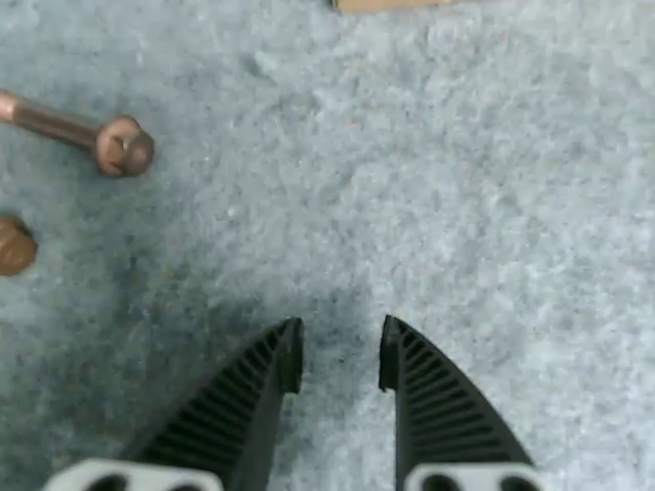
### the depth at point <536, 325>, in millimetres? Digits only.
137

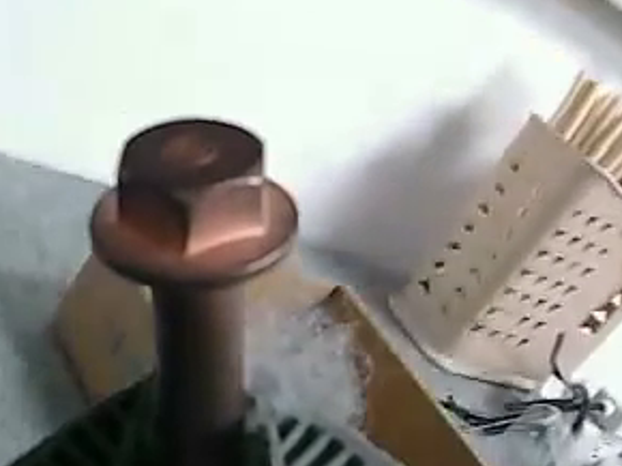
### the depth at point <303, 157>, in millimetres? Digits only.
621

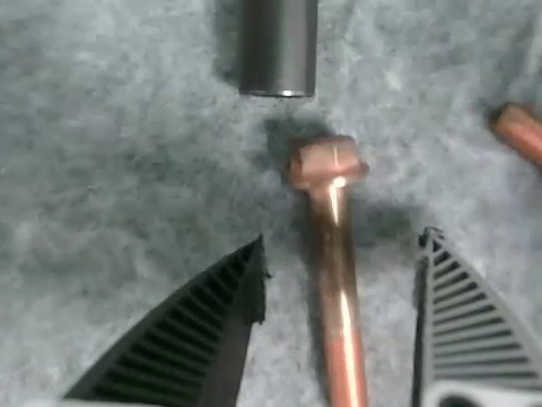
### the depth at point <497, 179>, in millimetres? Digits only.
122

